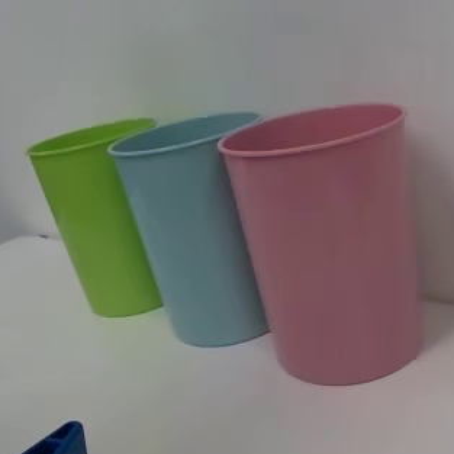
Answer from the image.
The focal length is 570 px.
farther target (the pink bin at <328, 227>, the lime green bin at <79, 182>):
lime green bin
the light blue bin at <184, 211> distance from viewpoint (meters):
0.547
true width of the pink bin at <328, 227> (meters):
0.141
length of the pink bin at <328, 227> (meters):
0.263
